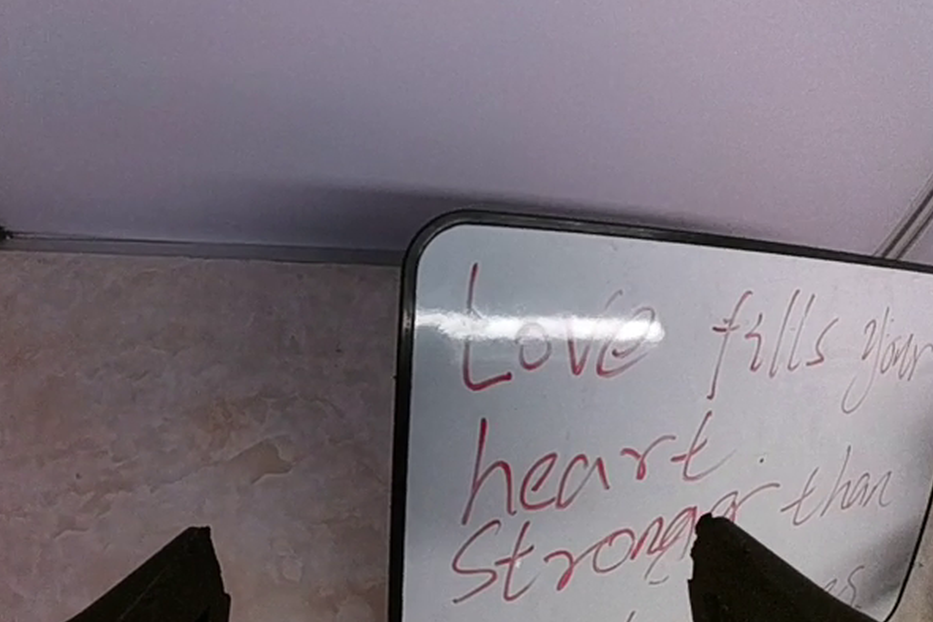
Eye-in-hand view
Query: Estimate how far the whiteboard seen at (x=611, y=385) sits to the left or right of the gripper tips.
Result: Around 6.9 cm to the right.
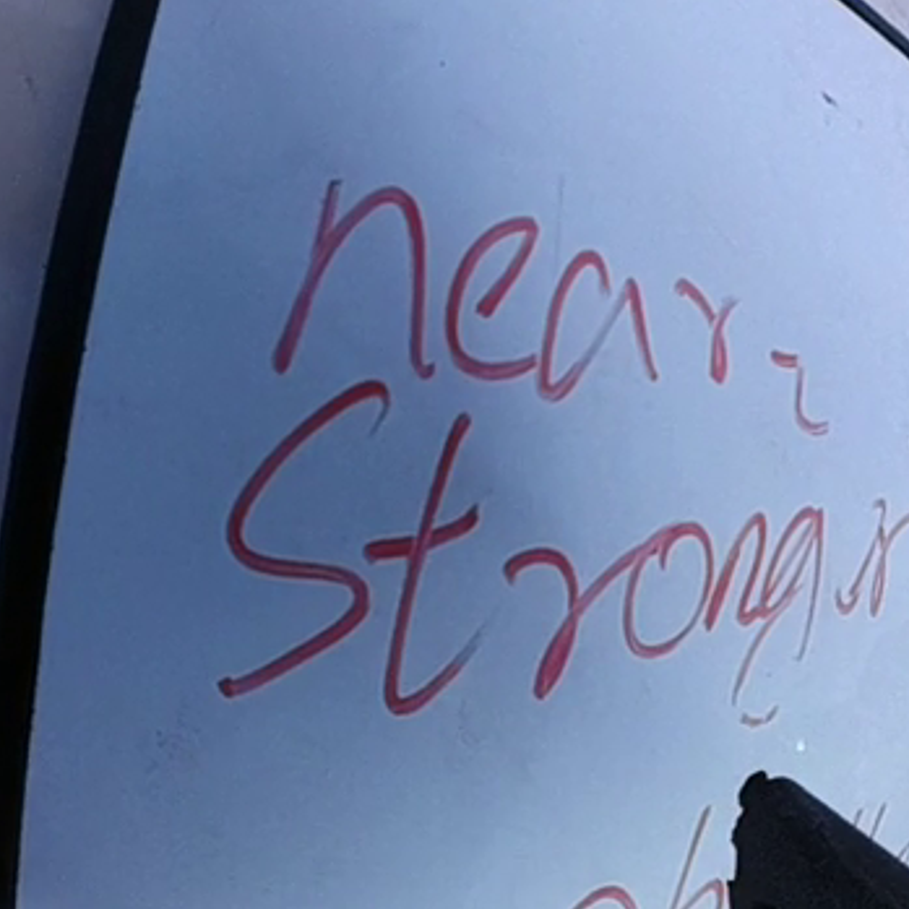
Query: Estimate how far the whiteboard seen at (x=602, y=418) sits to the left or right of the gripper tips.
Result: Around 4.2 cm to the right.
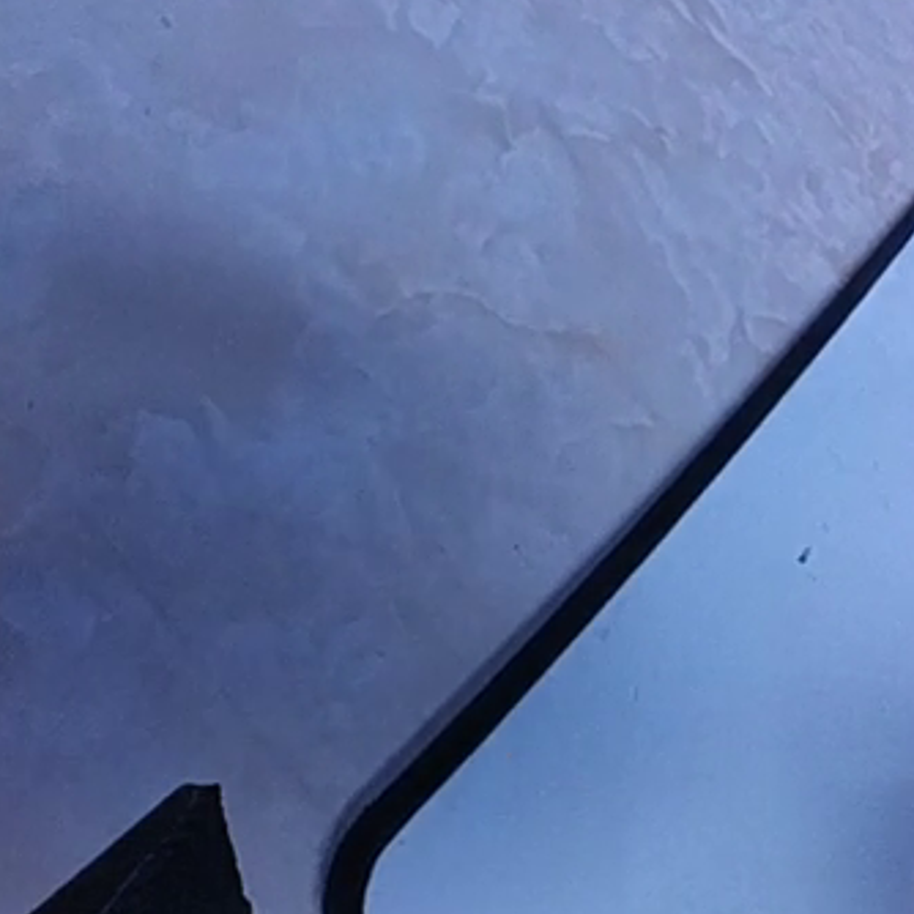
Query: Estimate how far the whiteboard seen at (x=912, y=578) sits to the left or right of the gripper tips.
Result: Around 9.7 cm to the right.
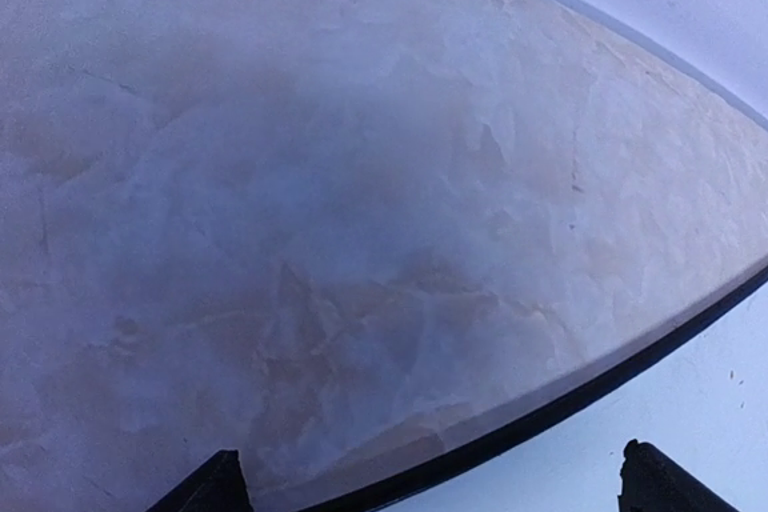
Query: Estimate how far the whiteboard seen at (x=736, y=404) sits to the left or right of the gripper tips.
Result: Around 13.9 cm to the right.
